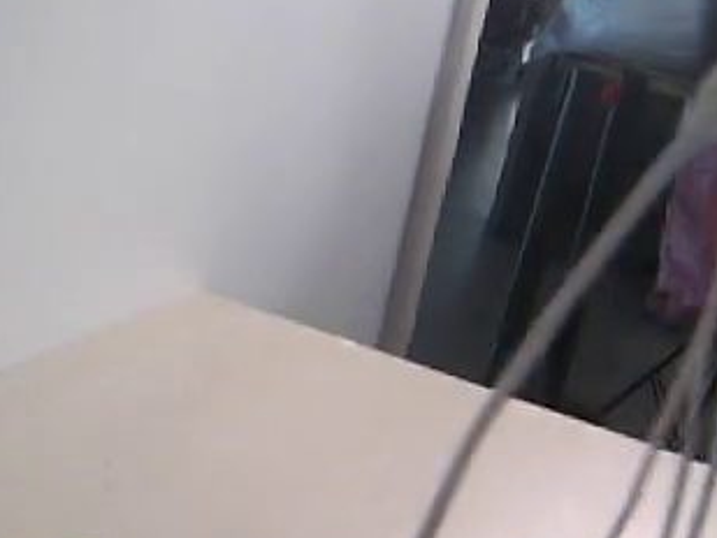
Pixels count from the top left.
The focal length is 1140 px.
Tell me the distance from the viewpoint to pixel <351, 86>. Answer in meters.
1.233

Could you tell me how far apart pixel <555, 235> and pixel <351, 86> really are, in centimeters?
134.6

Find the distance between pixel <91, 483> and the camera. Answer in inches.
26.8

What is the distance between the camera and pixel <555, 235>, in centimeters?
249.9

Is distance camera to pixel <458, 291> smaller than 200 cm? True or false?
False.

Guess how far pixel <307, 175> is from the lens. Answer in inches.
46.8

